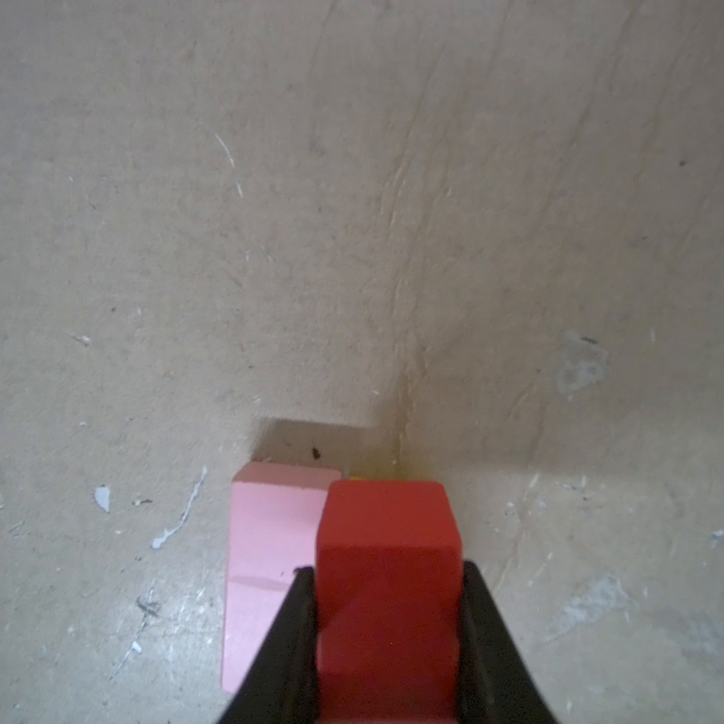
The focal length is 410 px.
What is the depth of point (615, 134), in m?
0.12
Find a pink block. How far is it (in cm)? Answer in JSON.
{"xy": [276, 493], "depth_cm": 11.2}
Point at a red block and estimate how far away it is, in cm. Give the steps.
Position in the image: (388, 549)
Edge pixels: (317, 600), (458, 600)
Size in the image = 458 - 317 = 141 px
Physical size: about 2.8 cm
Depth = focal length * physical size / size in the image = 410 * 2.8 / 141 = 8.1 cm
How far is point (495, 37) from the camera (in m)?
0.12
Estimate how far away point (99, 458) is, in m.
0.13
